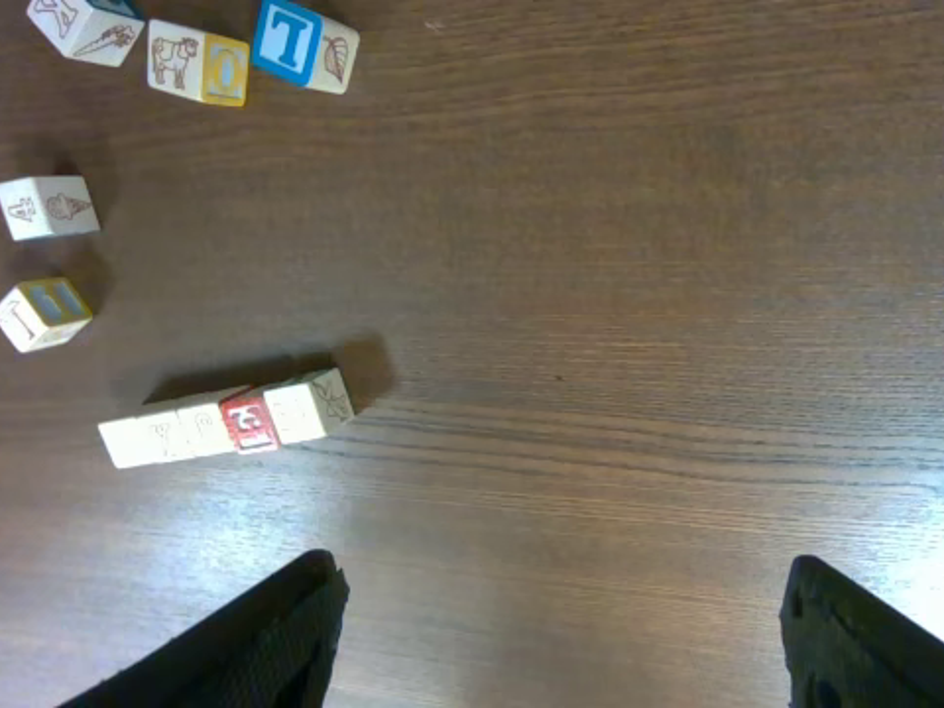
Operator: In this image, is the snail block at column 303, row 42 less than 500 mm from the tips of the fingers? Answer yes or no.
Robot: yes
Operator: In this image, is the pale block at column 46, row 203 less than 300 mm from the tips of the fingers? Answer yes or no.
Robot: no
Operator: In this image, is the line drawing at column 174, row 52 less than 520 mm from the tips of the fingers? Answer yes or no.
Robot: yes
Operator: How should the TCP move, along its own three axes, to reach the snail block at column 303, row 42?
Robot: left by 112 mm, up by 80 mm, forward by 233 mm
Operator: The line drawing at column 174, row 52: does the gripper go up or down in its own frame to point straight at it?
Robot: up
